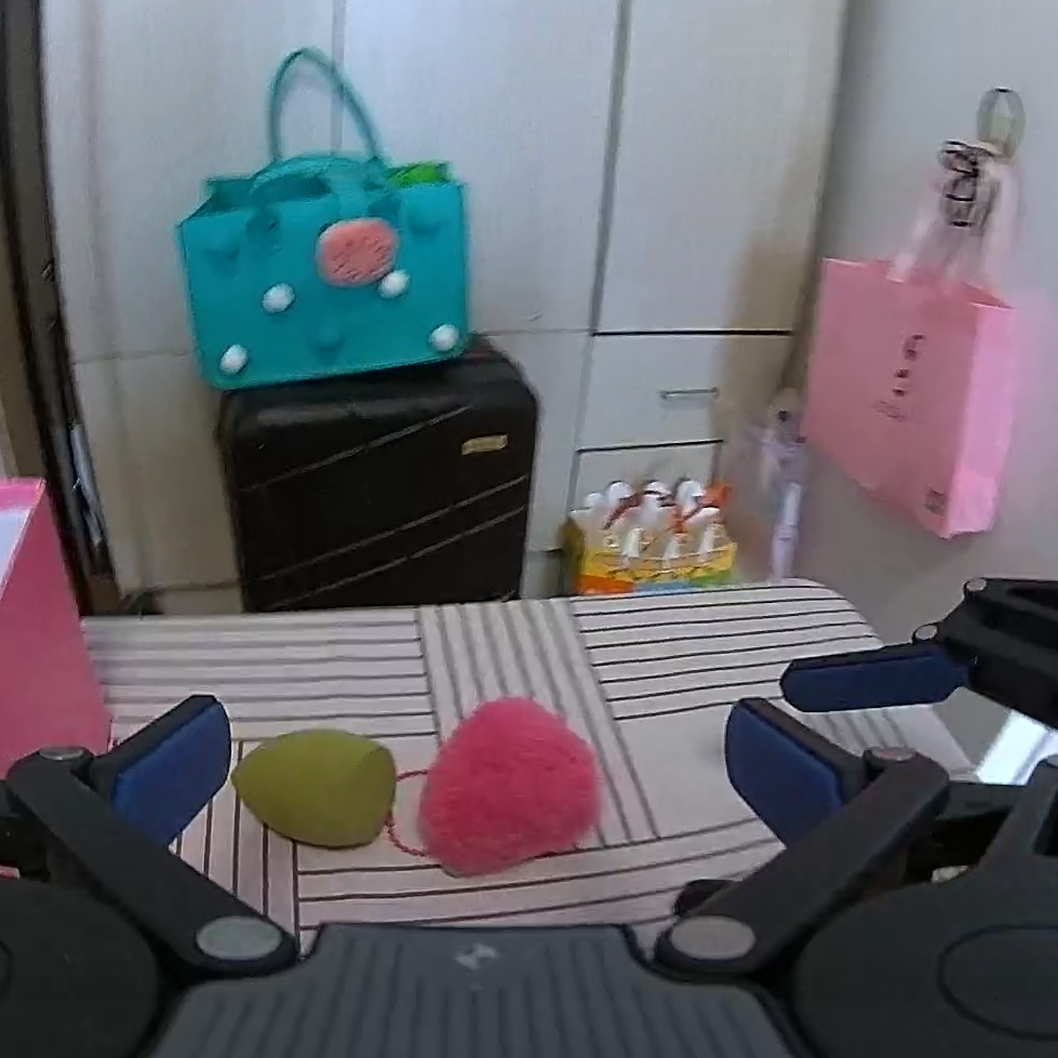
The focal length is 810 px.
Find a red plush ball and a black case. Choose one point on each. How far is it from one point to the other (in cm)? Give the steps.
Red plush ball: at (510, 794), depth: about 24.5 cm
Black case: at (378, 487), depth: about 87.2 cm
Offset across the image: about 16.5 cm
Depth offset = 87.2 - 24.5 = 62.7 cm
Distance = sqrt(offset across the image^2 + depth offset^2) = sqrt(16.5^2 + 62.7^2) = 64.8 cm
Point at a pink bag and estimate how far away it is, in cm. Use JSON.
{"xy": [912, 375], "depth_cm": 80.9}
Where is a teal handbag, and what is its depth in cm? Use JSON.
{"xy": [324, 263], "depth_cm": 75.5}
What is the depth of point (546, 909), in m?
0.240
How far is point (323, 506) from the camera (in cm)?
86.7
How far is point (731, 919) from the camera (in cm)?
6.1
